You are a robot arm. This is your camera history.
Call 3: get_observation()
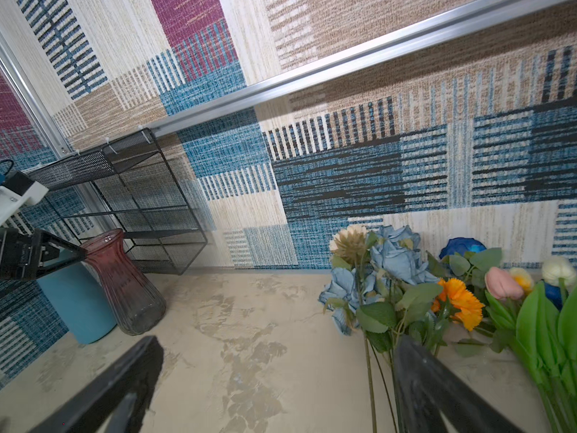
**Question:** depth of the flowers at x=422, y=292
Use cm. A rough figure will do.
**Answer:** It's 31 centimeters away.

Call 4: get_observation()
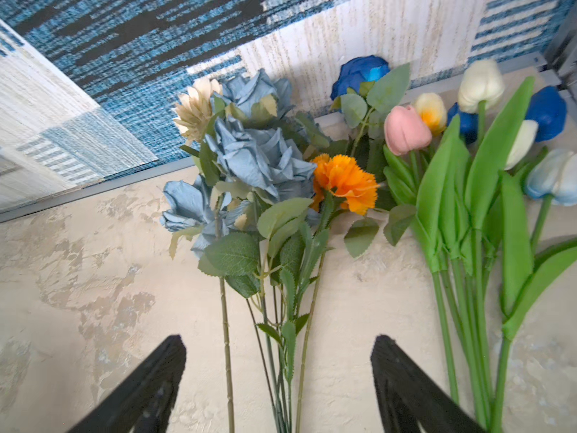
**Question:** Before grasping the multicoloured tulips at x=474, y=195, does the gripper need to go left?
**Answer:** no

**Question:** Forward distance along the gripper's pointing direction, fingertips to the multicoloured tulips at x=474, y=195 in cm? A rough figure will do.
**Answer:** Approx. 13 centimeters.

